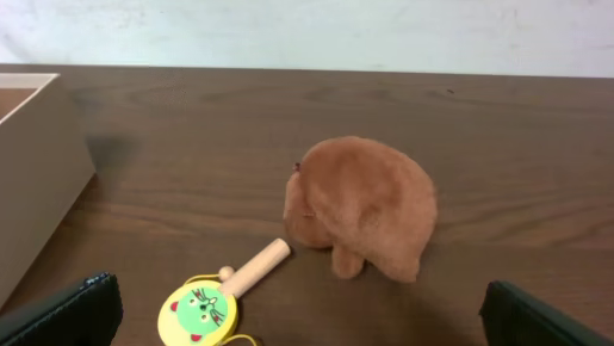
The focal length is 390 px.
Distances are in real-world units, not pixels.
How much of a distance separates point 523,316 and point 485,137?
39.6 centimetres

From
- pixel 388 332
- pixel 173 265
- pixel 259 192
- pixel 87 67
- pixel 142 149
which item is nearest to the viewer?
pixel 388 332

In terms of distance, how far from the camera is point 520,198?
0.35m

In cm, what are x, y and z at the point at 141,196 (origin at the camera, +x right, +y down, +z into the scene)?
(-15.1, 2.1, 34.7)

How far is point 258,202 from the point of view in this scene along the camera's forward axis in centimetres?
34.4

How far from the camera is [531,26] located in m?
0.55

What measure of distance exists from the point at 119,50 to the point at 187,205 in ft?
1.22

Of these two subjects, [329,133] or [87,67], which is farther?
[87,67]

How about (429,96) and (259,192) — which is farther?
(429,96)

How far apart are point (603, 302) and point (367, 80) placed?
384 mm

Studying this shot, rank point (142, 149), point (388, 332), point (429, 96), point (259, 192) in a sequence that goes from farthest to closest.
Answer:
1. point (429, 96)
2. point (142, 149)
3. point (259, 192)
4. point (388, 332)

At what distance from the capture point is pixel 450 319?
0.840 ft

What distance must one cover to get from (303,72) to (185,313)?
1.377 feet

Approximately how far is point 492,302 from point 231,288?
0.633 feet

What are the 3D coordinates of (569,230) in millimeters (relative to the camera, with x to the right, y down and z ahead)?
(216, 48, 322)

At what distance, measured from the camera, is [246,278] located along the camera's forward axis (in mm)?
262

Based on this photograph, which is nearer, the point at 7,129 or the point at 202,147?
the point at 7,129

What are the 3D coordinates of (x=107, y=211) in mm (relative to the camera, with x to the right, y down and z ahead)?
(-173, 34, 331)

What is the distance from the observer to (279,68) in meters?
0.59

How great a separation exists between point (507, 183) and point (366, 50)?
0.970 ft

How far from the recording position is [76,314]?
3.11 inches

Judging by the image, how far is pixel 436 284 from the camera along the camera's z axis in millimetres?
277

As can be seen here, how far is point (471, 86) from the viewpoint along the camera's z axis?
54.9 cm
